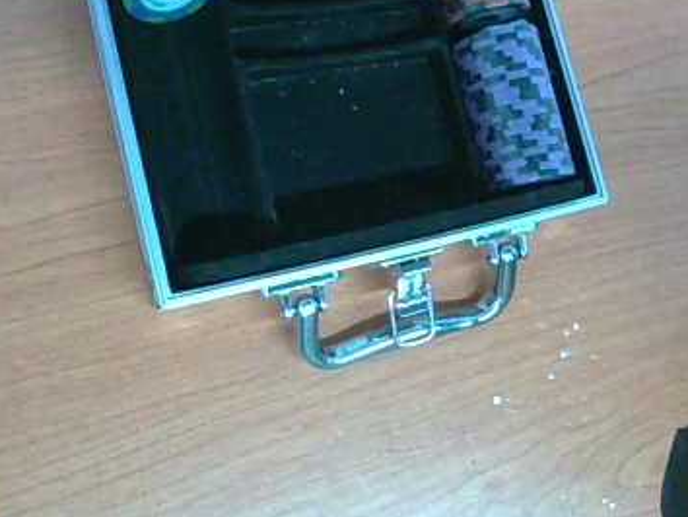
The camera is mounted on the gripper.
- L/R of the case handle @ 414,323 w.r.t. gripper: Right.
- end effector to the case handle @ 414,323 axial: 20 cm.
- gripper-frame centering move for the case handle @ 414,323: 4 cm right; 12 cm down.
